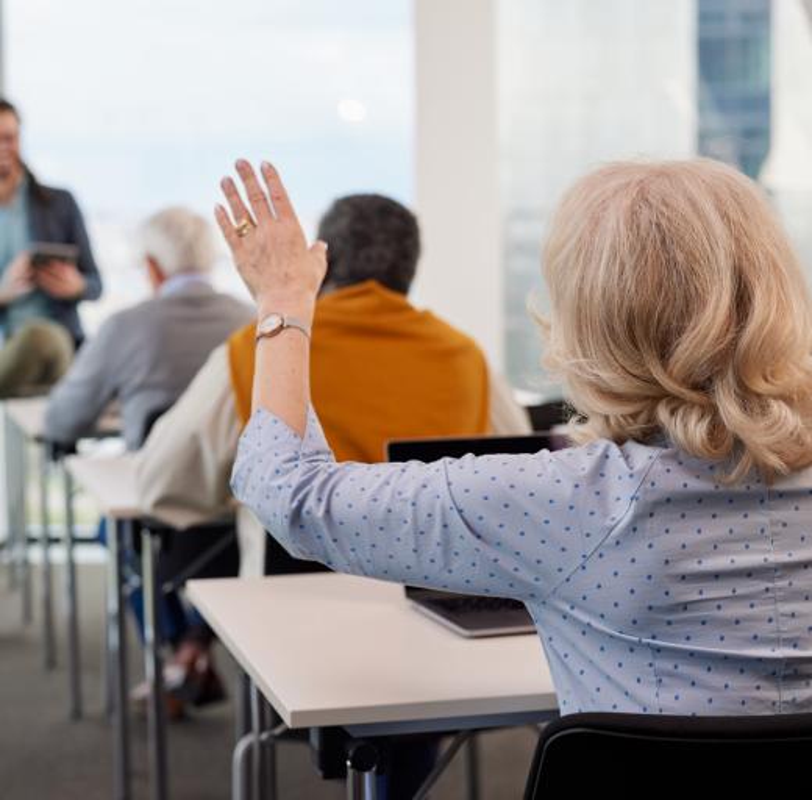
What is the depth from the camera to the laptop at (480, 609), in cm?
207.0
